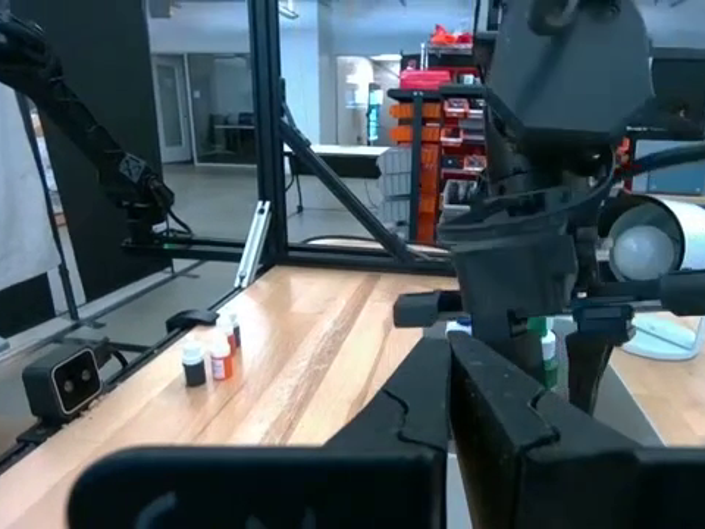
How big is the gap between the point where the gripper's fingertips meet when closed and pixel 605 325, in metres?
0.169

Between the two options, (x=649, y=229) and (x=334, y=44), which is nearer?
(x=649, y=229)

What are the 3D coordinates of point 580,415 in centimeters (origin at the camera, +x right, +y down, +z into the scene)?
(3.2, 2.1, 6.3)

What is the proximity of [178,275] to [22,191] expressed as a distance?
3.478 feet

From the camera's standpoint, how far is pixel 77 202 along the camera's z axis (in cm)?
258.2

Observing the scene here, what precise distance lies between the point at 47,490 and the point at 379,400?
0.371 m

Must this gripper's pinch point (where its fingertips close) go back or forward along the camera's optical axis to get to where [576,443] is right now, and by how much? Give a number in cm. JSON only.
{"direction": "back", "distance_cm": 5.2}

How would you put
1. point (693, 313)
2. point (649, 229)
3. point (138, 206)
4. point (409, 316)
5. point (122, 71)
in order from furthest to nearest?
point (122, 71) > point (138, 206) > point (649, 229) > point (409, 316) > point (693, 313)

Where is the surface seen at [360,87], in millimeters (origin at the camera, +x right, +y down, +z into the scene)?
(86, -1648, 4461)

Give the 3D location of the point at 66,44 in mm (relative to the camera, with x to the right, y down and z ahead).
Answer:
(-1379, -1067, 2460)

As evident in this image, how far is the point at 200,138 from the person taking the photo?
4.755 metres

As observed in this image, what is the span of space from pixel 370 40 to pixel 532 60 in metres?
4.613

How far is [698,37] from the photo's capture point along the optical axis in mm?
3591

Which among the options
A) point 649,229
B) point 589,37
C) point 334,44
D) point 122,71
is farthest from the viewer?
point 334,44

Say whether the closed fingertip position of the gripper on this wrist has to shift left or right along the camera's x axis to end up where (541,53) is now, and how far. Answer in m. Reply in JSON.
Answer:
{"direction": "right", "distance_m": 0.054}

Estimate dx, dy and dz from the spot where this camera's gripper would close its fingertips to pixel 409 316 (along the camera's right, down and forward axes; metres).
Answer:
(0.013, 0.013, 0.182)

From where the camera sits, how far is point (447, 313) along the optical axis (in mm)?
291

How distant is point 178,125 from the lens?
15.606 feet

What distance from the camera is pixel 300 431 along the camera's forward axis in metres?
0.397

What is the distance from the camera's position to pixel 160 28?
15.136ft

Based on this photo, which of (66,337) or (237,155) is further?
(237,155)

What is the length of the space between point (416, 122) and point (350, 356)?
2268 mm

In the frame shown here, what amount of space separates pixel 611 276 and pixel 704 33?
443.0cm

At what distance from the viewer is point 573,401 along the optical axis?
0.254m

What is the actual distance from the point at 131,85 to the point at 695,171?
2.998m

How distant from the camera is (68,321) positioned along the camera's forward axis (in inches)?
99.49

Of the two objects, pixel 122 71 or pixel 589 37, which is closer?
pixel 589 37
